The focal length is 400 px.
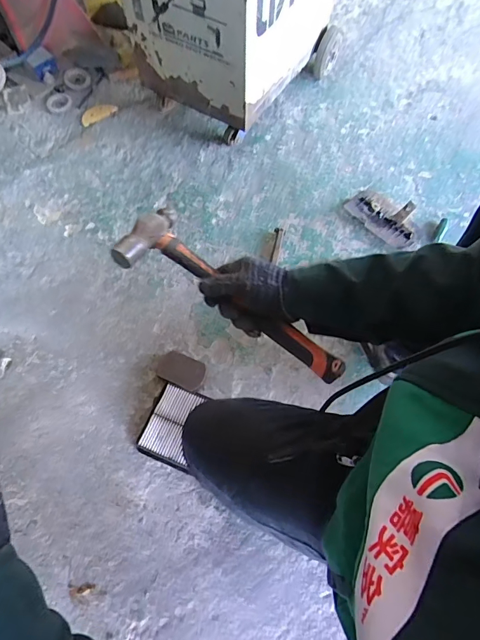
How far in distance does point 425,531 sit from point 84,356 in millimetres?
870

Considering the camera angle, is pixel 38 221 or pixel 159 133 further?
pixel 159 133

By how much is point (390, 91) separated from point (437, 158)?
305 millimetres

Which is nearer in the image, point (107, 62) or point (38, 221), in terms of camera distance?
point (38, 221)

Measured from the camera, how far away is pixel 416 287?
1.419ft

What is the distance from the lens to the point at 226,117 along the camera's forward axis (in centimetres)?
111.1

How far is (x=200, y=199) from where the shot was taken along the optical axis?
3.705 feet

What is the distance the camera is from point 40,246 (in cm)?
106.8

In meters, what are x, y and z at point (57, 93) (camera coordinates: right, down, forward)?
(-0.593, -0.737, 1.310)

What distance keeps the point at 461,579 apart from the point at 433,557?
0.044ft

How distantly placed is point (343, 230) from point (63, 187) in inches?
31.26

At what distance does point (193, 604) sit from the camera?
0.77m

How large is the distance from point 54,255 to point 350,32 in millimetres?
1280

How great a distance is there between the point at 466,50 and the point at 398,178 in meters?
0.64

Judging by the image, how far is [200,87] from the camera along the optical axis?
1.07 m

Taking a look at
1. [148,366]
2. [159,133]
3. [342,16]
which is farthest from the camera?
[342,16]

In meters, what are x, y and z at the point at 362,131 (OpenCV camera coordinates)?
(0.378, -0.579, 1.240)

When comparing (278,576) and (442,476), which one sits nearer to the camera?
(442,476)

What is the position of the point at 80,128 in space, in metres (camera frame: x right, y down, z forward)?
(-0.495, -0.593, 1.249)

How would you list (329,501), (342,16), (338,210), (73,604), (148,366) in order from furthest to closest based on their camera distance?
(342,16), (338,210), (148,366), (73,604), (329,501)

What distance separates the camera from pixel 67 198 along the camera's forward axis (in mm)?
1137

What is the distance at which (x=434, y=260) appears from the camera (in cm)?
44.2

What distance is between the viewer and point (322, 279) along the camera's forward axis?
477 millimetres
